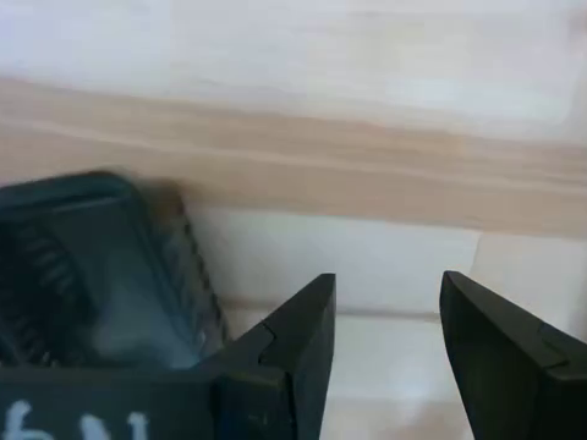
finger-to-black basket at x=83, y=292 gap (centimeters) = 11.9
